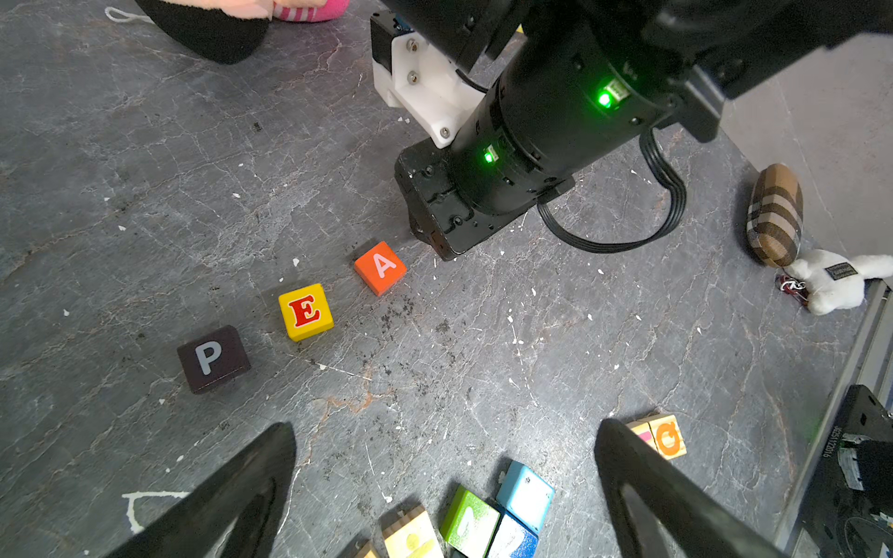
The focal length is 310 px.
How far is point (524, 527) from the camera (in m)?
0.211
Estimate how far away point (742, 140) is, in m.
0.494
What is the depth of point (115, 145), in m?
0.234
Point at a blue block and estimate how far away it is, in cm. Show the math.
Location: (525, 494)
Edges: (512, 513), (541, 478)
Apparent size = √((541 − 512)² + (513 − 478)²) = 45 px
Actual size ≈ 3.0 cm
Depth = focal length × actual size ÷ apparent size = 310 × 3.0 ÷ 45 = 20.7 cm
